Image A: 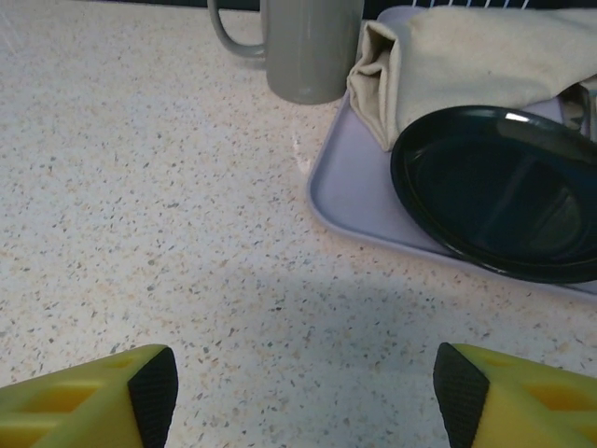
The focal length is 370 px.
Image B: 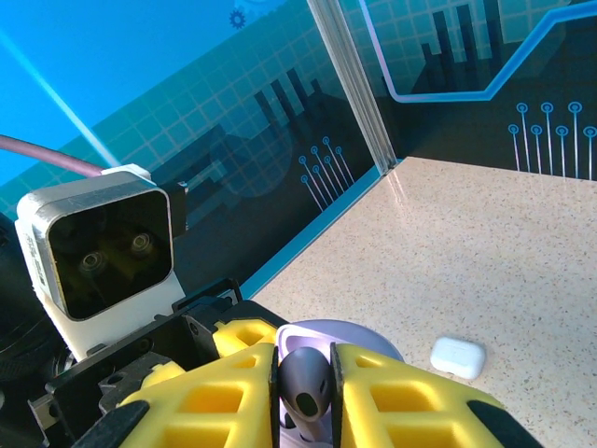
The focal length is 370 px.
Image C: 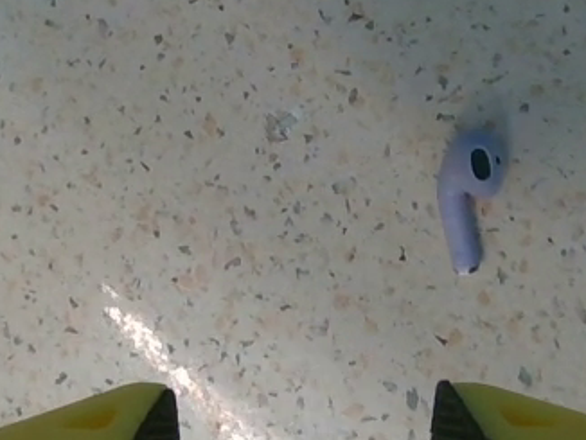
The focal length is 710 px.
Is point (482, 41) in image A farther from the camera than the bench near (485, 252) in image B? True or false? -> false
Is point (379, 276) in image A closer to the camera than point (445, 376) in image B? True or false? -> true
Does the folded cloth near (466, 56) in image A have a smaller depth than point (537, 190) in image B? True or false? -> true
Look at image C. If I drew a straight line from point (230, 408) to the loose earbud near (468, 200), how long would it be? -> roughly 8.1 cm
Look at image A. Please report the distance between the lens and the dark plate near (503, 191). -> roughly 23.2 cm
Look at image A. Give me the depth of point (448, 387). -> roughly 8.5 cm
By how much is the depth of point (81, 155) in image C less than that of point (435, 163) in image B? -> 59.8 cm
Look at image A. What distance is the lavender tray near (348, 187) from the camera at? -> roughly 24.9 cm
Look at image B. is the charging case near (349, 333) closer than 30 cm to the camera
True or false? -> true
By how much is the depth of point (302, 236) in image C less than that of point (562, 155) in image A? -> 6.6 cm
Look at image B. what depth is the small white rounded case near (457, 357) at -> roughly 43.3 cm
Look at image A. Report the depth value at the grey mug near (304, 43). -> roughly 26.6 cm
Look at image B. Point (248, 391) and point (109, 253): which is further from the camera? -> point (109, 253)
